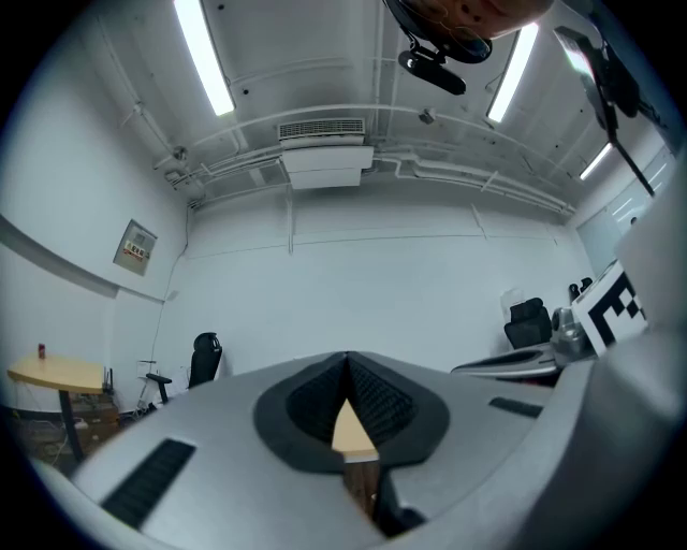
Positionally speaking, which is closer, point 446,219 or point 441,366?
point 441,366

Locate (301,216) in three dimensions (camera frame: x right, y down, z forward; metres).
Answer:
(-0.510, -0.702, 1.794)

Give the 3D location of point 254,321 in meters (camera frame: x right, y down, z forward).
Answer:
(-0.830, 0.418, 1.361)

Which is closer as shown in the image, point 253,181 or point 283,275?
point 283,275

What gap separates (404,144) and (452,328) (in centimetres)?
199.8

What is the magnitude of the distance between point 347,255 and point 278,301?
2.603 ft

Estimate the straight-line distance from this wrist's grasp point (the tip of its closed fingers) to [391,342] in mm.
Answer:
1349

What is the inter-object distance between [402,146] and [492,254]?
1.668 metres

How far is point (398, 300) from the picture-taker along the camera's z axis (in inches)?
56.24

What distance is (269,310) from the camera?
139.8 cm

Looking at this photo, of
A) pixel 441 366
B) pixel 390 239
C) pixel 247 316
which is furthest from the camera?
pixel 390 239

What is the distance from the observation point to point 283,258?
62.61 inches

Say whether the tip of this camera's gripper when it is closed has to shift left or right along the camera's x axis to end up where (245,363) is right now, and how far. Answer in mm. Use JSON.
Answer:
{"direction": "left", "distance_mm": 903}

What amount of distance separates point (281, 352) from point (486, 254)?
248.1 centimetres

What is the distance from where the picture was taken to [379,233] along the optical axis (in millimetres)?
1687

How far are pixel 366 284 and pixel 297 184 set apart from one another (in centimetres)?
133.6

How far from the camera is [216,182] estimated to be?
1.653 meters

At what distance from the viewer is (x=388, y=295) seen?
1.445 metres

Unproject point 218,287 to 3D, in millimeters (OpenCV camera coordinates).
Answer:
(-1351, 115, 1479)

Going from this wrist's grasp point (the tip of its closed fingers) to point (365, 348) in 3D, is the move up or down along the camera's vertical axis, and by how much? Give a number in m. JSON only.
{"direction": "down", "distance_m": 0.549}

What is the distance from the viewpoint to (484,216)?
1821 millimetres

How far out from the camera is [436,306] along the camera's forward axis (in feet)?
4.591

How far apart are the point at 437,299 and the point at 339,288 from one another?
94.0 centimetres

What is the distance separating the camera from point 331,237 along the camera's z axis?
167.2 centimetres

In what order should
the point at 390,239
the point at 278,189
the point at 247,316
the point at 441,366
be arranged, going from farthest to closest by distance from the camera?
the point at 278,189 → the point at 390,239 → the point at 247,316 → the point at 441,366

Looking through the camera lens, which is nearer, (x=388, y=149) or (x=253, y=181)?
(x=388, y=149)

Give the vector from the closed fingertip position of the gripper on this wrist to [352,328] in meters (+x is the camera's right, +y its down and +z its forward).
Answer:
(0.058, 0.388, 1.239)
